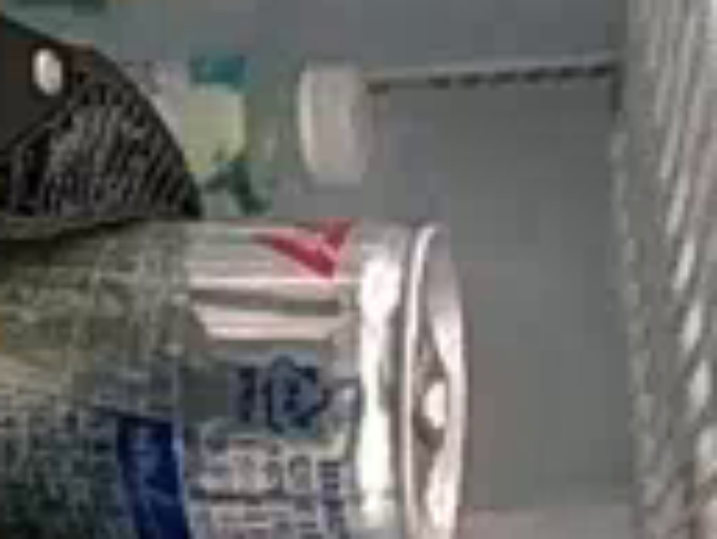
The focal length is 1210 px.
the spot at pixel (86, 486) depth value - 16 cm
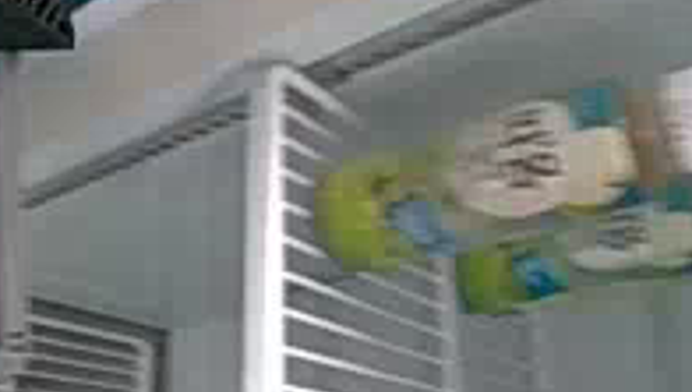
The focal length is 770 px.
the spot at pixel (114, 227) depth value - 56 cm
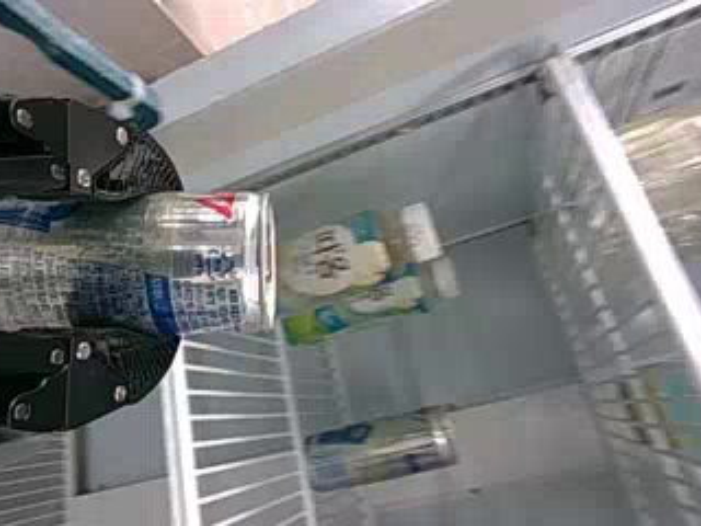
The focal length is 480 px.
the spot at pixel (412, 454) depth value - 41 cm
